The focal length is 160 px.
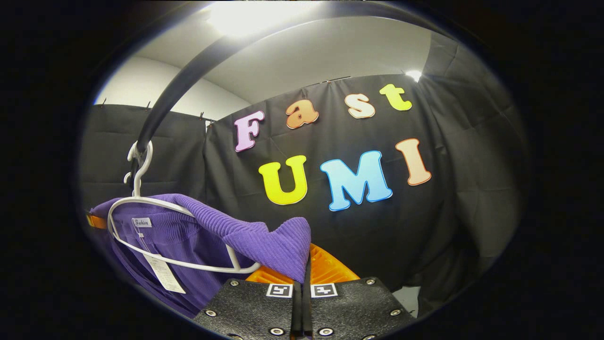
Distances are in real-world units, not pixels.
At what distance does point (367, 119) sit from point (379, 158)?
284 mm

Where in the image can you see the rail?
(174, 94)

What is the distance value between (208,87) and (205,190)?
2.056m

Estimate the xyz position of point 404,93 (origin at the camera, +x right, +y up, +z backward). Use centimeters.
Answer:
(69.1, 61.8, -72.6)

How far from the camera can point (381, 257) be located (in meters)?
0.623

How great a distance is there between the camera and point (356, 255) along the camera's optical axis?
67.2cm

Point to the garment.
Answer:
(264,238)

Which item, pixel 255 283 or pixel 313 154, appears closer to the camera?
pixel 255 283

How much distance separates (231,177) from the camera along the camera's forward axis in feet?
3.462

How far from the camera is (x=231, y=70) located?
1676 millimetres

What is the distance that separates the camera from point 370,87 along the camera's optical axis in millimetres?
832

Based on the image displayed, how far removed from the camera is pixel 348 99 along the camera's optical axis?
876 millimetres

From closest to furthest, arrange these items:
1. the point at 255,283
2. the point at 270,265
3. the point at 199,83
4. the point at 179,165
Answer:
the point at 255,283
the point at 270,265
the point at 179,165
the point at 199,83

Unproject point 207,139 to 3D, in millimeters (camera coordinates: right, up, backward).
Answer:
(-858, 348, -1144)

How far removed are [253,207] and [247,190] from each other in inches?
5.59

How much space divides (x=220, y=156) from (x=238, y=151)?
0.625 ft

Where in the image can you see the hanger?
[165,259]

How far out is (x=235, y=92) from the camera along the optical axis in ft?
7.511

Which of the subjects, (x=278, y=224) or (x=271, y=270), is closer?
(x=271, y=270)

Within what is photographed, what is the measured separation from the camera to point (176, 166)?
2.984 ft
